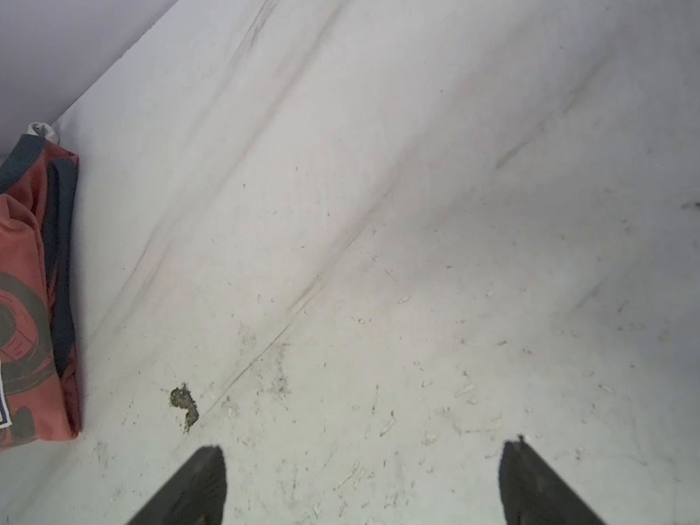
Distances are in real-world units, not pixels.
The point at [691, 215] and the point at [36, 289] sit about 443 mm from each other.
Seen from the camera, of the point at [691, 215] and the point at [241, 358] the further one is the point at [241, 358].
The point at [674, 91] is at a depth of 113 mm.
